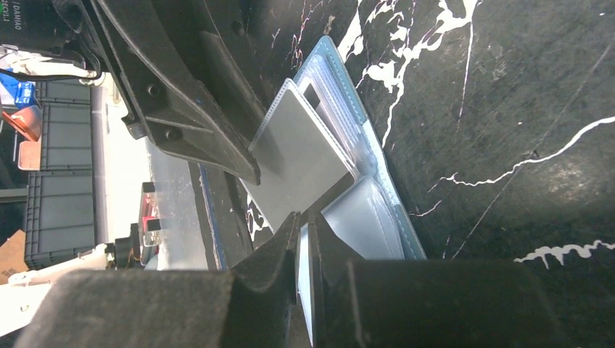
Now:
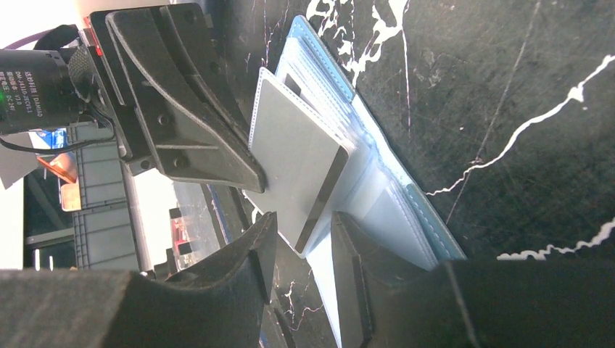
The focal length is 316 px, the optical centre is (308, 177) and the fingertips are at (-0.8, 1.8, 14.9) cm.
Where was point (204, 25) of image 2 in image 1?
out of view
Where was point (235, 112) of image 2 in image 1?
[256, 84]
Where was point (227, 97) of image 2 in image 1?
[249, 65]
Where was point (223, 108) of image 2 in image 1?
[244, 79]
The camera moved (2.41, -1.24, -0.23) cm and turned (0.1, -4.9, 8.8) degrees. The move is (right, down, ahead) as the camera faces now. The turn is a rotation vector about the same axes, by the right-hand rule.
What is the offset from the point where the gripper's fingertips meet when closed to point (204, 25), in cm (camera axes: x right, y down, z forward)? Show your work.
In image 1: out of view, so can't triangulate
Depth ≈ 19.7 cm
Right of the camera = (x - centre x) * depth / focal length = (204 - 308) * 19.7 / 316 = -6.5 cm
Down from the camera = (y - centre y) * depth / focal length = (25 - 177) * 19.7 / 316 = -9.5 cm
Offset = (right, down, depth) - fingertips = (-6.5, -9.5, 19.7) - (-0.8, 1.8, 14.9) = (-5.7, -11.3, 4.8) cm
Is that point where the fingertips would close? no
